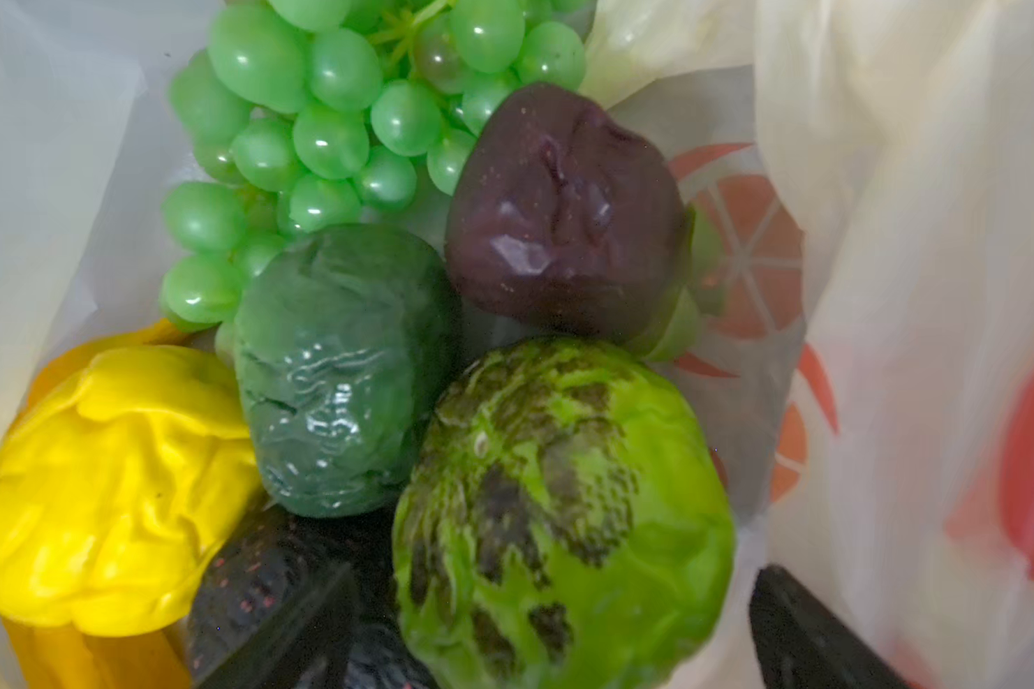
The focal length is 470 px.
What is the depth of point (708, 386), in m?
0.14
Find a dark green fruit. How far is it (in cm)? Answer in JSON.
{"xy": [349, 310], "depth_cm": 10.8}
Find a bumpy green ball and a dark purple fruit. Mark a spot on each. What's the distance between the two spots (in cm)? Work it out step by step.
Bumpy green ball: at (563, 525), depth ~ 7.7 cm
Dark purple fruit: at (567, 217), depth ~ 9.7 cm
Difference in the image plane ~ 5.1 cm
Depth difference = 9.7 - 7.7 = 2.0 cm
Total distance = sqrt(difference in the image plane**2 + depth difference**2) = sqrt(5.1**2 + 2.0**2) = 5.5 cm
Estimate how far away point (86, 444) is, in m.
0.11
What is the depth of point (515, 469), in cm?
8.3
